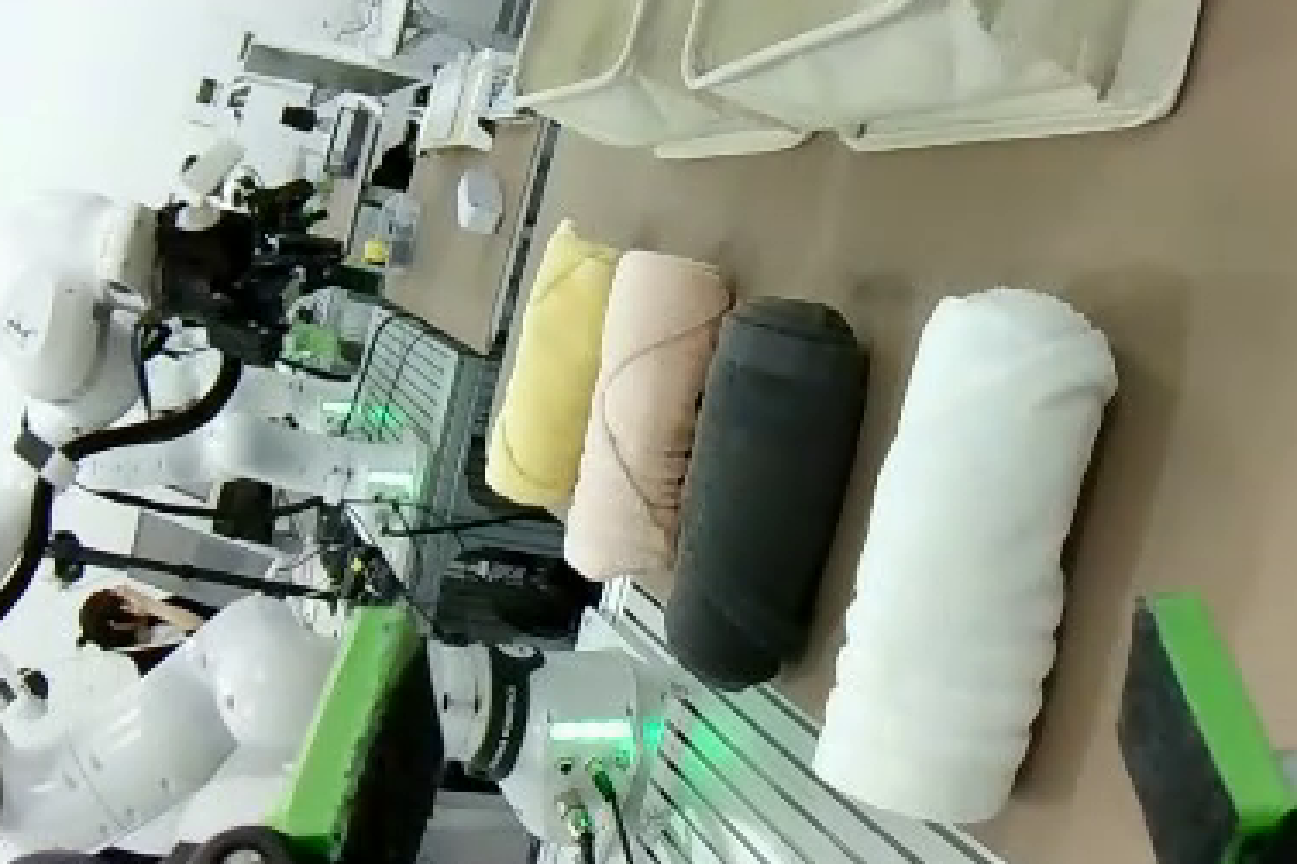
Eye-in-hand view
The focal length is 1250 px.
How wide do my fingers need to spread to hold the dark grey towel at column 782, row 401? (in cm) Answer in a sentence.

The physical width of the dark grey towel at column 782, row 401 comes out to 7.9 centimeters.

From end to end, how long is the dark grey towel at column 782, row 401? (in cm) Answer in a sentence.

The maximum extent of the dark grey towel at column 782, row 401 is roughly 20.9 centimeters.

